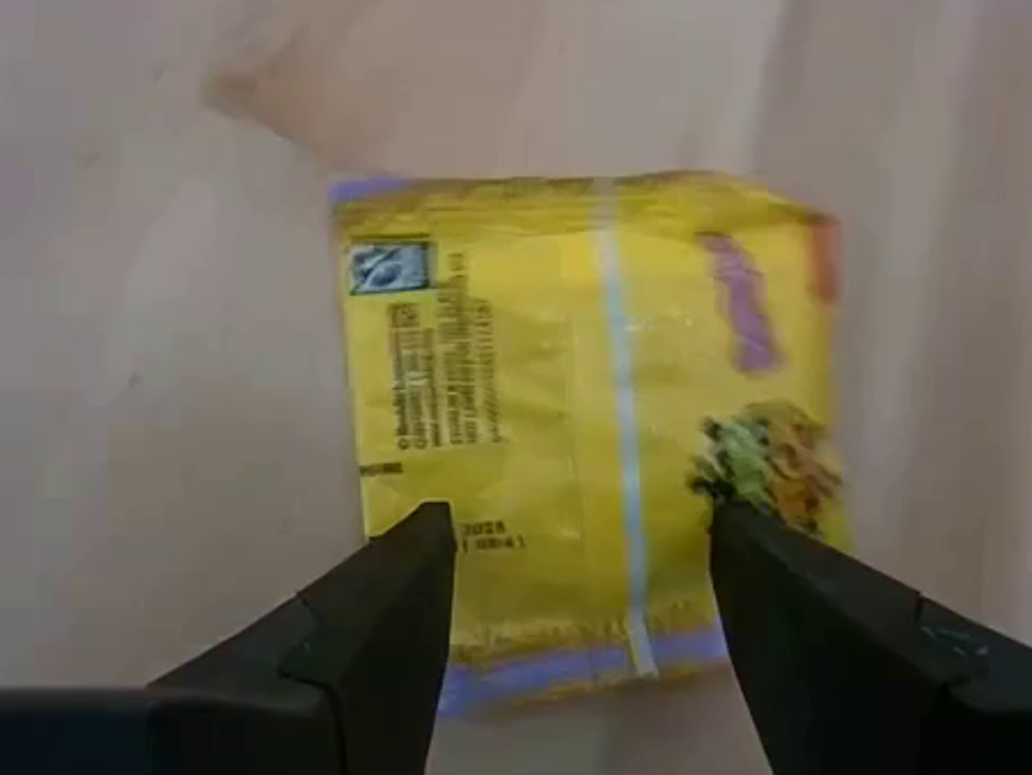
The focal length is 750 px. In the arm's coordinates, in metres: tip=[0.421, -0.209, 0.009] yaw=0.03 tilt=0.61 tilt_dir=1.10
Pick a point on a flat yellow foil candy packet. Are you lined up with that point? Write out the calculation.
Flat yellow foil candy packet: at (592, 420)
Where the gripper would land, going straight down: (586, 533)
Gap right in the picture ≈ 0.001 m
Gap up in the picture ≈ 0.017 m
Picture right, in the arm's axes = (cos(yaw), sin(yaw)) = (cos(0.03), sin(0.03)) = (1.000, 0.030)
Picture up, in the arm's axes = (-sin(yaw), cos(yaw)) = (-0.030, 1.000)
Move = gap right · picture right + gap up · picture up = 0.001 · (1.000, 0.030) + 0.017 · (-0.030, 1.000) = (0.000, 0.017) m
New position = tip + move = (0.421, -0.209) + (0.000, 0.017) = (0.421, -0.192) m
Length of the move = √(0.000² + 0.017²) = 0.017 m
Lined up (within 0.02 m)? 0.017 < 0.02, so yes
